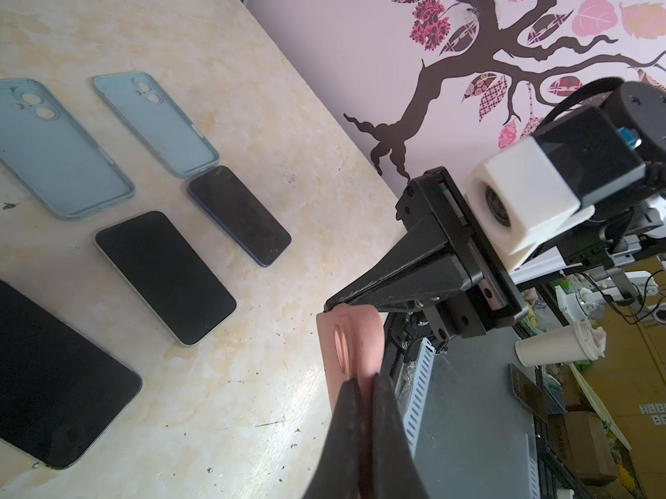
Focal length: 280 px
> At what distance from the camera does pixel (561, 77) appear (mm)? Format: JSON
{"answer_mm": 521}
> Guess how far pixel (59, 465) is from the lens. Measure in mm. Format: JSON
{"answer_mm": 239}
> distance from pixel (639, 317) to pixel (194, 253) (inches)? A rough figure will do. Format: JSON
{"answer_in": 41}
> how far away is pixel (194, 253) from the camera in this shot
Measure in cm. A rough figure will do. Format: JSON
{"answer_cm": 36}
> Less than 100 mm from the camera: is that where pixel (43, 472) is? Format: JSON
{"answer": false}
